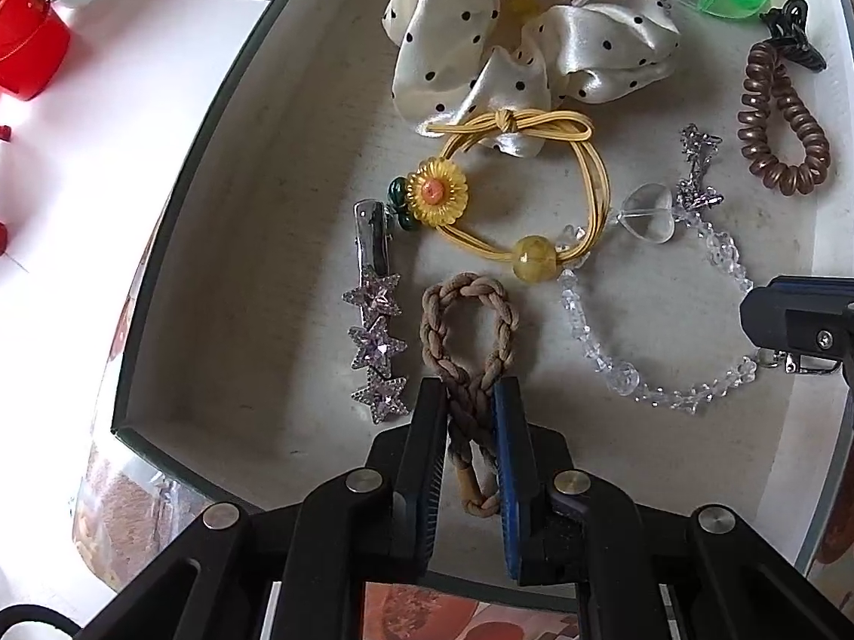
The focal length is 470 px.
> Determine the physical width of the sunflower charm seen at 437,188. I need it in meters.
0.017 meters
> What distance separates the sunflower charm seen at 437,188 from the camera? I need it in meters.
0.125 meters
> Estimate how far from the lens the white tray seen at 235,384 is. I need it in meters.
0.128 meters
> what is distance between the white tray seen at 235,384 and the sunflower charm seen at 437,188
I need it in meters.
0.086 meters
